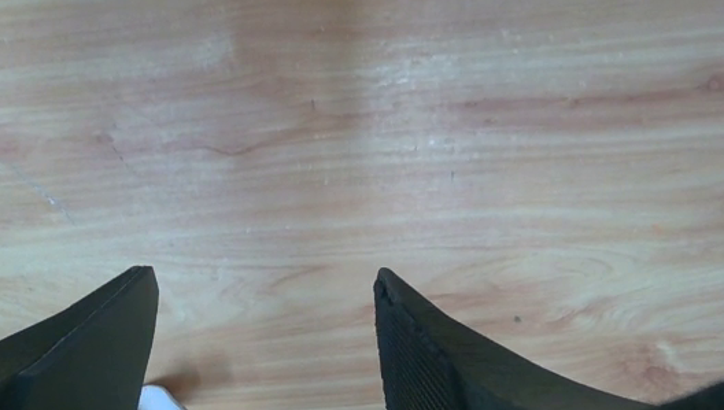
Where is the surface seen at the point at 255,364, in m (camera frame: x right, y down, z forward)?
(-0.056, 0.083, 0.302)

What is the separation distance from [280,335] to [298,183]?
3.24 inches

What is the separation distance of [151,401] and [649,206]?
0.263 meters

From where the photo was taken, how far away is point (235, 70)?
9.80 inches

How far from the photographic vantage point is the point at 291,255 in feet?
0.923

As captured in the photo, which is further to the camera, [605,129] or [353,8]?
[605,129]

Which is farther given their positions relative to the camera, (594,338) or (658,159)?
(594,338)

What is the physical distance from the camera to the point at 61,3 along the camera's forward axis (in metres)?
0.235

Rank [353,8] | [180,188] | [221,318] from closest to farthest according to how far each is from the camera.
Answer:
[353,8]
[180,188]
[221,318]

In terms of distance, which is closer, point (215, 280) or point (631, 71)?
point (631, 71)

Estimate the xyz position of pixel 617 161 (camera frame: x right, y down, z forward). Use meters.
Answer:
(0.110, -0.019, 0.273)

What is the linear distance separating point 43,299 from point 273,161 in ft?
0.468

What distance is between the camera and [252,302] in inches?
11.40

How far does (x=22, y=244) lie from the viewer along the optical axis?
27.3 cm

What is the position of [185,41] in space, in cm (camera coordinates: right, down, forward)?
(-7.5, -7.0, 24.4)

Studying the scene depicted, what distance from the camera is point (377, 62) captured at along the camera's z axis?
9.90 inches

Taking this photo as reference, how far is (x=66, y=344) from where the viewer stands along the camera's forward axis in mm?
88

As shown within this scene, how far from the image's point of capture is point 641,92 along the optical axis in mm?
262

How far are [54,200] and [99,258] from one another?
3.5 cm

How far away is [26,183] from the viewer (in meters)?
0.262

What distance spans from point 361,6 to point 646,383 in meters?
0.233

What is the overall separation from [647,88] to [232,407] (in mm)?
251

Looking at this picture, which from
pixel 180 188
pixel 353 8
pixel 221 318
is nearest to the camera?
pixel 353 8
